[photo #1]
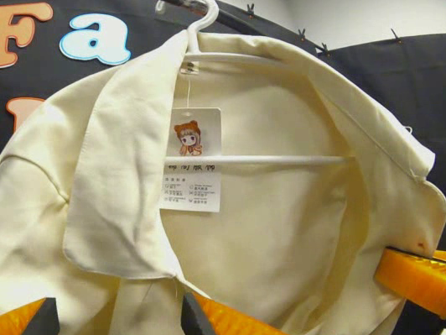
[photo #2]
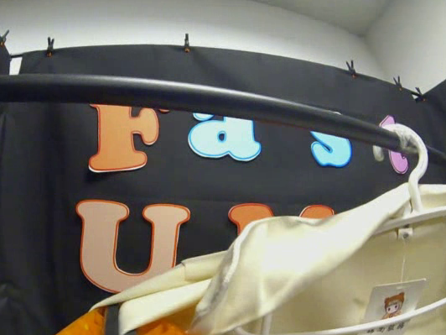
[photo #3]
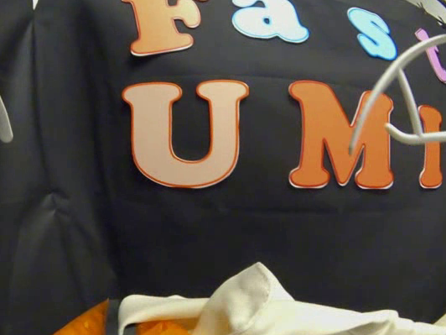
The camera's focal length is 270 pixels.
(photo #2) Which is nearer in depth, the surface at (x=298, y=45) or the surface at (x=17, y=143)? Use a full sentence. Measured from the camera, the closer of the surface at (x=298, y=45) and the surface at (x=17, y=143) is the surface at (x=17, y=143).
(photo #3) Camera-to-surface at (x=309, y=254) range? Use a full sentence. The surface at (x=309, y=254) is at a depth of 68.4 centimeters.
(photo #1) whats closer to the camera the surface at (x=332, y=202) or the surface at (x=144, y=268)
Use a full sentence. For the surface at (x=332, y=202) versus the surface at (x=144, y=268), closer to the camera is the surface at (x=144, y=268).
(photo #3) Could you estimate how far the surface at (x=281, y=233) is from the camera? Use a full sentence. From the look of it, the surface at (x=281, y=233) is 68.0 centimeters from the camera.
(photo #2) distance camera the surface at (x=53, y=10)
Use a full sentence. The picture puts the surface at (x=53, y=10) at a depth of 100.5 centimeters.
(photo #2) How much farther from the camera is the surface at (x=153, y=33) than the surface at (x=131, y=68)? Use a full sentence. Along the optical axis, the surface at (x=153, y=33) lies beyond the surface at (x=131, y=68) by 19.1 centimeters.
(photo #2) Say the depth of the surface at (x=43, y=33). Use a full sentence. The surface at (x=43, y=33) appears at a camera distance of 93.4 centimeters.
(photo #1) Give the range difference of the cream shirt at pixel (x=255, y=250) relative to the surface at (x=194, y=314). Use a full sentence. The depth gap between the surface at (x=194, y=314) and the farther cream shirt at pixel (x=255, y=250) is 9.7 centimeters.
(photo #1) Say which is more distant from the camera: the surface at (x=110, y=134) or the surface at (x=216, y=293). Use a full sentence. Measured from the camera, the farther of the surface at (x=110, y=134) and the surface at (x=216, y=293) is the surface at (x=216, y=293).
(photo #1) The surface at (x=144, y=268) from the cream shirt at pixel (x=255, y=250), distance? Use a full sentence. The distance of the surface at (x=144, y=268) from the cream shirt at pixel (x=255, y=250) is about 9.7 centimeters.
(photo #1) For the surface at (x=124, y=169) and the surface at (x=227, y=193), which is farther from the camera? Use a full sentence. Looking at the surface at (x=124, y=169) and the surface at (x=227, y=193), the one further back is the surface at (x=227, y=193).
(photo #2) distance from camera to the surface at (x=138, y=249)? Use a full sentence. The camera depth at the surface at (x=138, y=249) is 67.1 centimeters.
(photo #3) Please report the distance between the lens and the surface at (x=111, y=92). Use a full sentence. The camera sees the surface at (x=111, y=92) at a depth of 67.2 centimeters.
